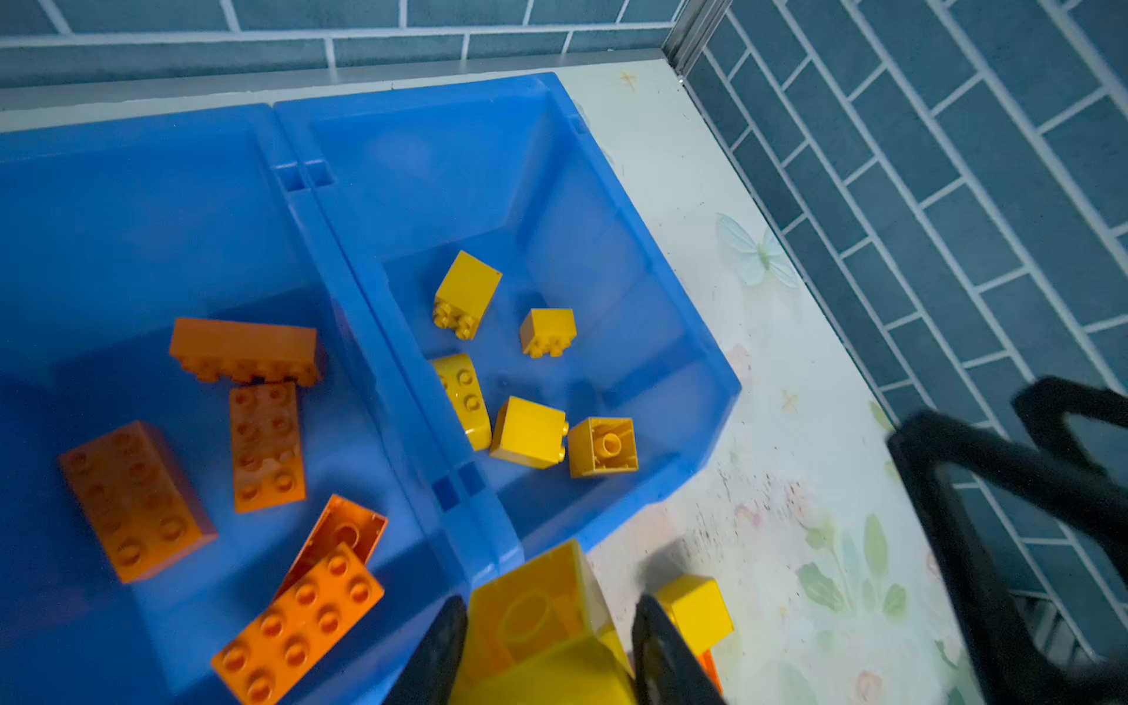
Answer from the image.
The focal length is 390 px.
Question: Tell me the actual length of the yellow brick near x=467, y=287.
Answer: 0.047 metres

Question: What distance separates the yellow brick near x=467, y=287 from the camera?
Answer: 0.258 metres

Question: How broad is the yellow brick near x=467, y=287?
Answer: 0.032 metres

Question: Using depth, how far is the orange brick near x=123, y=473 from the yellow brick near x=467, y=287?
Answer: 0.191 metres

